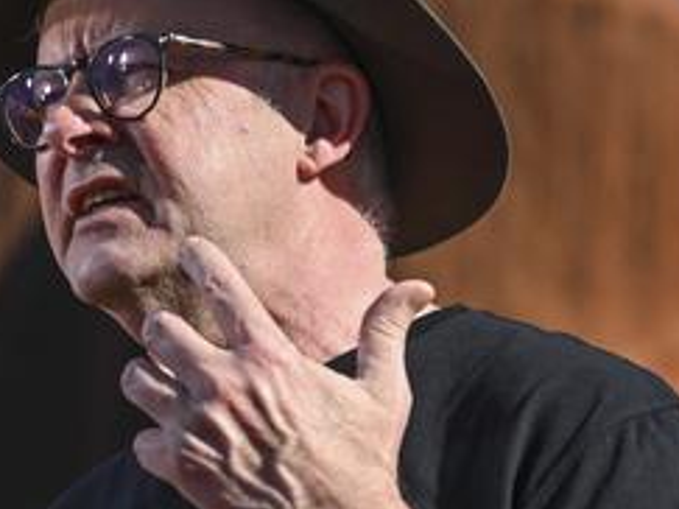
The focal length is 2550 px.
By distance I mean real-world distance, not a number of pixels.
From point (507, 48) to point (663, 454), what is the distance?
67.1 ft

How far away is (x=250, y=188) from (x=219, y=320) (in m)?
0.61

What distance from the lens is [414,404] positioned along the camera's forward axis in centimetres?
259

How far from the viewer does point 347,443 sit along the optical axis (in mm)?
2128

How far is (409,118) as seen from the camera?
10.0 ft

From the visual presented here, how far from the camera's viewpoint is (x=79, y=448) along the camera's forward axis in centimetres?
2141

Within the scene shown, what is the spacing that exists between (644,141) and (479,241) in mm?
2058

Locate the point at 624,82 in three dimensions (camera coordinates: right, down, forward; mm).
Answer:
(2567, -1549, 23011)

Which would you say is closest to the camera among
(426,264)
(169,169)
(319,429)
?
(319,429)

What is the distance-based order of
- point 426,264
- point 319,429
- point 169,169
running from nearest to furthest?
1. point 319,429
2. point 169,169
3. point 426,264

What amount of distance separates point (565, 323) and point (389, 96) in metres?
19.0

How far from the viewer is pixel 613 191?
2270 cm

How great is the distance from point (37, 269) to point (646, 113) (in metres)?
5.65

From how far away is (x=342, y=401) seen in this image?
84.4 inches

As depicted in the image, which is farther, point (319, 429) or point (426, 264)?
point (426, 264)

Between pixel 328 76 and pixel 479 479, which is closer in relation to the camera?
pixel 479 479

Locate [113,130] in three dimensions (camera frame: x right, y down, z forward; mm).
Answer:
(-247, -136, 2771)

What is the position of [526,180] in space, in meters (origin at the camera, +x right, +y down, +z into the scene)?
(1.64, -0.65, 22.39)

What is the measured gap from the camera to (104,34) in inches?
113

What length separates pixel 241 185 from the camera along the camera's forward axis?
9.13 ft

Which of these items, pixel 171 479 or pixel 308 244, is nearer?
pixel 171 479

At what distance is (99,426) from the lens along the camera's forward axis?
21316 millimetres

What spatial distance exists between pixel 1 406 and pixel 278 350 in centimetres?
2008
